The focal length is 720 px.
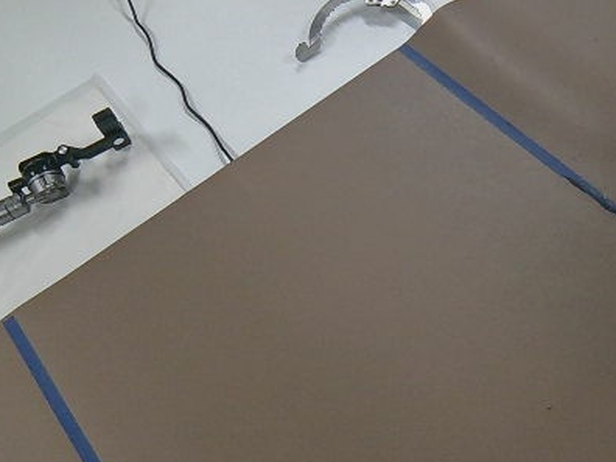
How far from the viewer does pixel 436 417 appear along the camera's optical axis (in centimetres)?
46.9

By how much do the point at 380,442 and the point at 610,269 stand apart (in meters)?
0.205

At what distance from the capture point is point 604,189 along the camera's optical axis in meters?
0.538

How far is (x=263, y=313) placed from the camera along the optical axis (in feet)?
1.764

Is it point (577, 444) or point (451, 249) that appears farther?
point (451, 249)

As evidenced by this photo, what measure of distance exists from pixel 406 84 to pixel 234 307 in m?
0.246

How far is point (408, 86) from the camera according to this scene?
0.630m

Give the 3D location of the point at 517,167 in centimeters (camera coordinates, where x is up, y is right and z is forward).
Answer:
(5.0, 16.4, 56.4)

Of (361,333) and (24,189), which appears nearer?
(361,333)

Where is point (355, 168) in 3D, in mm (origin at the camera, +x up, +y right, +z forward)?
(50, 39, 594)

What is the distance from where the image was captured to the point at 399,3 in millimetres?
823

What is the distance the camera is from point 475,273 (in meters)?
0.522

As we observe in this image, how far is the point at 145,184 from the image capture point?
0.764 meters

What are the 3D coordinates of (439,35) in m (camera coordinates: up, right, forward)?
(0.174, 0.117, 0.655)

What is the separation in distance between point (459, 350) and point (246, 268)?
6.93 inches

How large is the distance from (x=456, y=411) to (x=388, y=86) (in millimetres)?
296

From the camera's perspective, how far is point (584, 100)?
0.587 meters

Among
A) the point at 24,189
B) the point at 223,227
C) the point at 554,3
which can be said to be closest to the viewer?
the point at 223,227

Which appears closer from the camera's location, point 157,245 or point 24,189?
point 157,245

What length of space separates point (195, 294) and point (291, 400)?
0.118 meters

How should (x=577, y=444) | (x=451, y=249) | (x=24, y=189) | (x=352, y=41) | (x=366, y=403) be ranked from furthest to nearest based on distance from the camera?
(x=352, y=41) → (x=24, y=189) → (x=451, y=249) → (x=366, y=403) → (x=577, y=444)

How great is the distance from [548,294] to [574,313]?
0.074 feet

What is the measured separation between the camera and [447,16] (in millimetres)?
662
